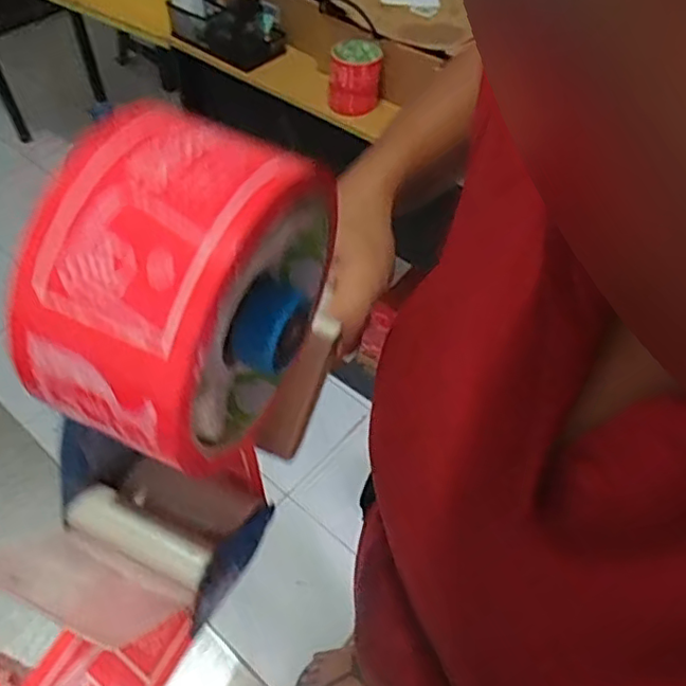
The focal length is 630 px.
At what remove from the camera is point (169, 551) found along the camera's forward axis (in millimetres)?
215

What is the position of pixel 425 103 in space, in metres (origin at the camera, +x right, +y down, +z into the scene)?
(0.054, -0.156, 0.409)

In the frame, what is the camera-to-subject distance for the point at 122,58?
2.266 m

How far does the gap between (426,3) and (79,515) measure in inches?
42.71

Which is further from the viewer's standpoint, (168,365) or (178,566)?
(178,566)

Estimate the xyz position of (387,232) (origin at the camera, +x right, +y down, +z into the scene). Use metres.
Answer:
(0.024, -0.059, 0.337)

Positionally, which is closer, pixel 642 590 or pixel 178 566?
pixel 642 590

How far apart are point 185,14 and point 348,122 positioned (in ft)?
1.187

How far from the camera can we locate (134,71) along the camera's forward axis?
7.721 feet

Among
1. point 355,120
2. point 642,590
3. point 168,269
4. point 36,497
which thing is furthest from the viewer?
point 355,120

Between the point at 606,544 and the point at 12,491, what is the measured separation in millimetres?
516

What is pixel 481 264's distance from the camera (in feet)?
0.858

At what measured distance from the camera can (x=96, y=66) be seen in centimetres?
220.3

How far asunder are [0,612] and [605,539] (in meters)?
0.485

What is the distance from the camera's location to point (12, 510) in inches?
21.29

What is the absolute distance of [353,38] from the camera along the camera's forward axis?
100.2cm

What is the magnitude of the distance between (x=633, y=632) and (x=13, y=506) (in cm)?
51.4

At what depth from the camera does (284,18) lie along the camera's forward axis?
110.9 cm

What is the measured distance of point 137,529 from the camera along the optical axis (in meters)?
0.218

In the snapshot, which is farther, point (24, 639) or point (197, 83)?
point (197, 83)

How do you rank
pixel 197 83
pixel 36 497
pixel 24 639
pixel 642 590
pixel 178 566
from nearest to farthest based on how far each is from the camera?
pixel 642 590, pixel 178 566, pixel 24 639, pixel 36 497, pixel 197 83

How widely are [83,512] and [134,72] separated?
248.3cm

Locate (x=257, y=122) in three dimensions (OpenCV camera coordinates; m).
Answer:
(-0.146, -0.378, 1.076)
